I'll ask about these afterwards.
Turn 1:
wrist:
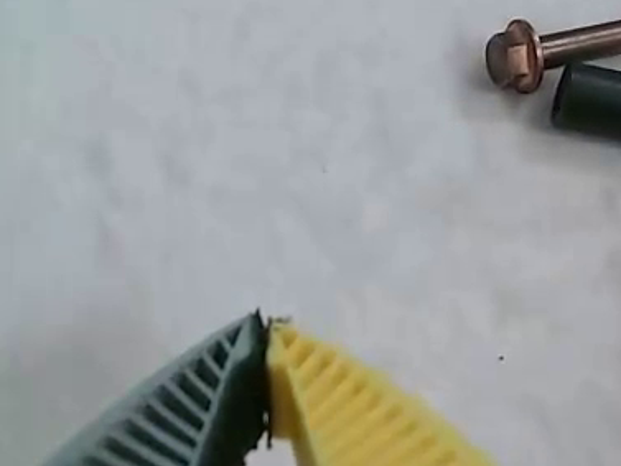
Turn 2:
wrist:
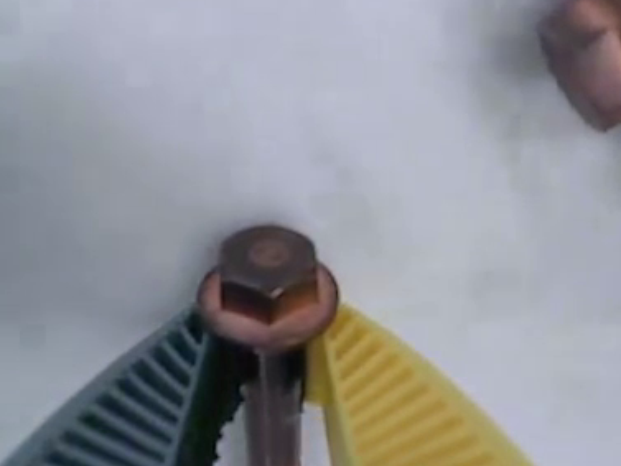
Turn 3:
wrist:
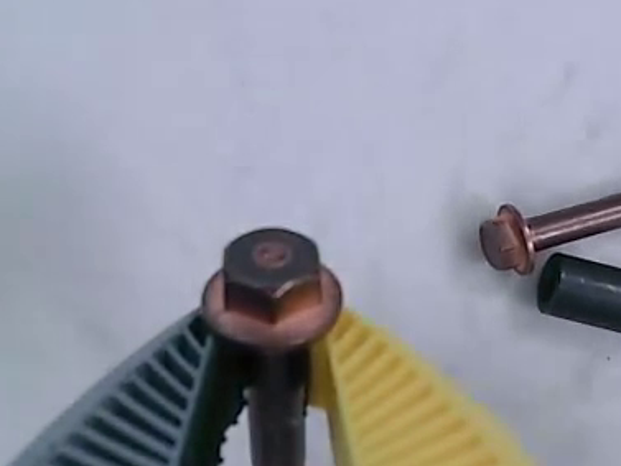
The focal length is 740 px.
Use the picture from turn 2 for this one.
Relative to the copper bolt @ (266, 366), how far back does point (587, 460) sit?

The camera's distance to point (587, 460) is greater than its distance to the copper bolt @ (266, 366) by 3.4 cm.

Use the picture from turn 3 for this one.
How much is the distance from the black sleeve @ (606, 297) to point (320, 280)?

Measured point to point, the black sleeve @ (606, 297) and point (320, 280) are 12.3 cm apart.

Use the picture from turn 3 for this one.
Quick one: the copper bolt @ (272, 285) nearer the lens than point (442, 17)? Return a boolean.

True

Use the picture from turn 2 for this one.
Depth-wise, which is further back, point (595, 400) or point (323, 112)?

Of point (595, 400) and point (323, 112), the more remote from the camera is point (595, 400).

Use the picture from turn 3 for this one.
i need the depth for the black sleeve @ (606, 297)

Seen from the camera, the black sleeve @ (606, 297) lies at a depth of 20.4 cm.

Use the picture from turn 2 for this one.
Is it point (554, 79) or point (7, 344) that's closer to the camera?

In the comparison between point (554, 79) and point (7, 344), the closer to the camera is point (554, 79).

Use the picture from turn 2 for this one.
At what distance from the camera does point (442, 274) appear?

In camera coordinates, point (442, 274) has a depth of 12.4 cm.

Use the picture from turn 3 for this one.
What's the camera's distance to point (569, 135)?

The range from the camera to point (569, 135) is 22.5 cm.

